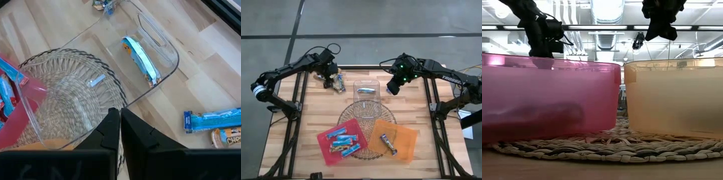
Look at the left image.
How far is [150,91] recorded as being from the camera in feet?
1.135

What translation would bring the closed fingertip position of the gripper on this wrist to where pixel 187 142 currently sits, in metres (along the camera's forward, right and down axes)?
(0.203, 0.123, 0.080)

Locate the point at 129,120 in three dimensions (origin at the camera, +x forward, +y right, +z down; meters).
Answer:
(0.086, 0.005, 0.016)

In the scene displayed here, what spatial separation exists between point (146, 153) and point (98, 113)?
0.981 feet

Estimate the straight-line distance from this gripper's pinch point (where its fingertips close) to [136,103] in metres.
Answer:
0.239

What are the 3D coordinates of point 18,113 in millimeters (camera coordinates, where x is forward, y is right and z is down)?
(333, -220, 50)

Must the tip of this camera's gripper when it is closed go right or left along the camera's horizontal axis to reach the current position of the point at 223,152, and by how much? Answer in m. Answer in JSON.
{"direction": "right", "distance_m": 0.021}

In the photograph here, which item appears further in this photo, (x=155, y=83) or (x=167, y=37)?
(x=167, y=37)

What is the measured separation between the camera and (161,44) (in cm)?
36.2

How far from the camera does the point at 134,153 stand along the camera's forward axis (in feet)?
0.247

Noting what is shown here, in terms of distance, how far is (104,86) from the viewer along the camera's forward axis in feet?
1.189

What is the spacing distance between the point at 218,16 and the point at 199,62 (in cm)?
10.5

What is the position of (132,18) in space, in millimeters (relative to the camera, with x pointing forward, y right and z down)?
(389, 28, -170)

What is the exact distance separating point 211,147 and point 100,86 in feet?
0.792

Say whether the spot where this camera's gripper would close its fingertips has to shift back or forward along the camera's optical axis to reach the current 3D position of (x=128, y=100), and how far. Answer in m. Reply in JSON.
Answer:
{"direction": "forward", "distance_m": 0.240}

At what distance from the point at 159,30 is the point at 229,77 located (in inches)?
6.58

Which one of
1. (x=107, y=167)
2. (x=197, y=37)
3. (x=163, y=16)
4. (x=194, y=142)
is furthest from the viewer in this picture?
(x=163, y=16)

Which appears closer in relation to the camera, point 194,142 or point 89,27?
point 194,142

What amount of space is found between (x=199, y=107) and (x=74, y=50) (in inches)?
12.10

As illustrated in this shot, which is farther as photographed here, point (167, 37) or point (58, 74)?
point (58, 74)

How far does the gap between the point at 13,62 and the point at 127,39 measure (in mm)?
331

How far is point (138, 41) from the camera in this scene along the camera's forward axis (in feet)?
1.226

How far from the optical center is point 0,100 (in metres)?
0.368

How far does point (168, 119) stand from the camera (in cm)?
32.7

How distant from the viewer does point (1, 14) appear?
19.18 inches

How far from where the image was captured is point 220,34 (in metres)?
0.341

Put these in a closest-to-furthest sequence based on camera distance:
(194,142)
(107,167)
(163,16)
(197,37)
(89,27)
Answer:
(107,167) → (194,142) → (197,37) → (163,16) → (89,27)
